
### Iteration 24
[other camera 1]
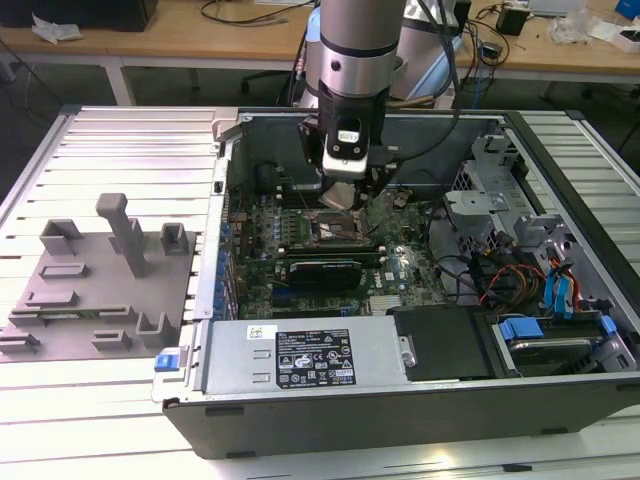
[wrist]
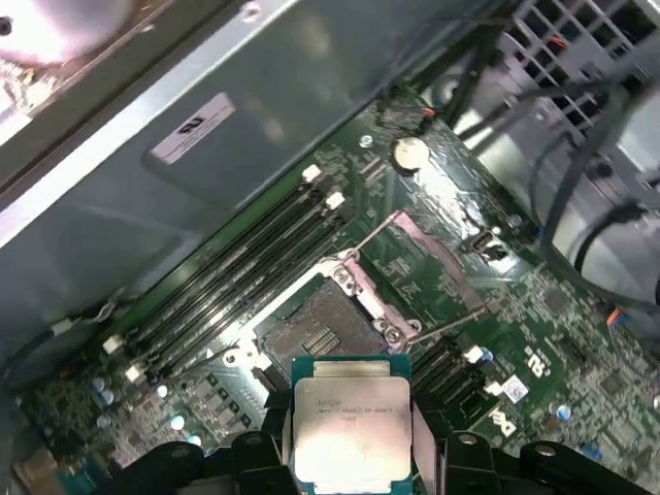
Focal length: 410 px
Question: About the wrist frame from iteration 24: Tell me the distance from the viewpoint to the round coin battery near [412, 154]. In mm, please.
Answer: 242 millimetres

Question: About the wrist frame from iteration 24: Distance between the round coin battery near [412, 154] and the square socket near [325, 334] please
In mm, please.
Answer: 118 millimetres


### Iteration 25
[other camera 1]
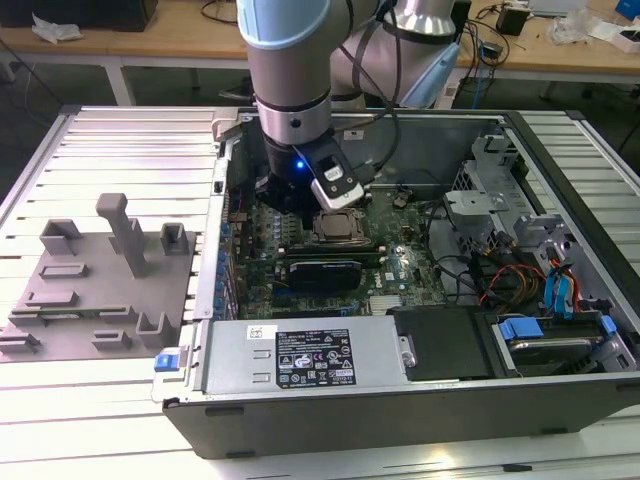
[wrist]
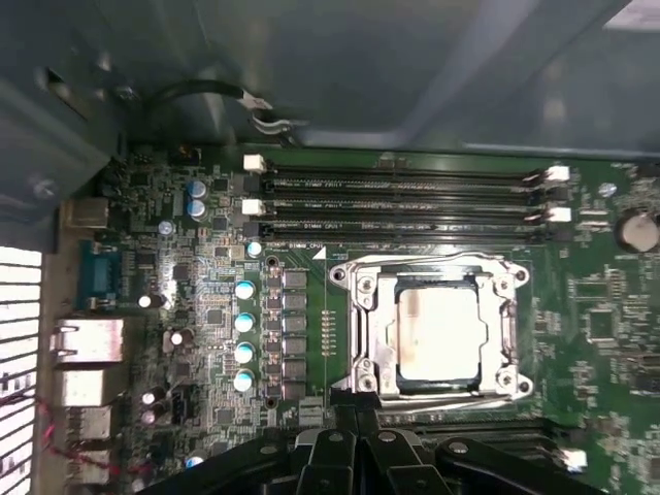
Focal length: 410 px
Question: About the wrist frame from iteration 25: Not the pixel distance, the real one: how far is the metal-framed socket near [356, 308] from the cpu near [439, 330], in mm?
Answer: 41 millimetres

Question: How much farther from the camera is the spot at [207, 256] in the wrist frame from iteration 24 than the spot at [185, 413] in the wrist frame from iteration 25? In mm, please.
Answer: 66 millimetres

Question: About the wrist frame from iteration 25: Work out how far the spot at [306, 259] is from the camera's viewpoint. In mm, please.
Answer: 202 millimetres

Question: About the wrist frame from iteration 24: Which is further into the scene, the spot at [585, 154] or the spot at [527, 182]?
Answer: The spot at [527, 182]

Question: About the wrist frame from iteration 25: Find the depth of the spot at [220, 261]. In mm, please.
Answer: 198 millimetres

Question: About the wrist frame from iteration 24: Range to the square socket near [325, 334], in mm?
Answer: 240 millimetres

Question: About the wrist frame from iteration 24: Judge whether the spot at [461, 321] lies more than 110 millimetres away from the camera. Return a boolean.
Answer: True

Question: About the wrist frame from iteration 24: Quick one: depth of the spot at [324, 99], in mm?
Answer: 197 millimetres

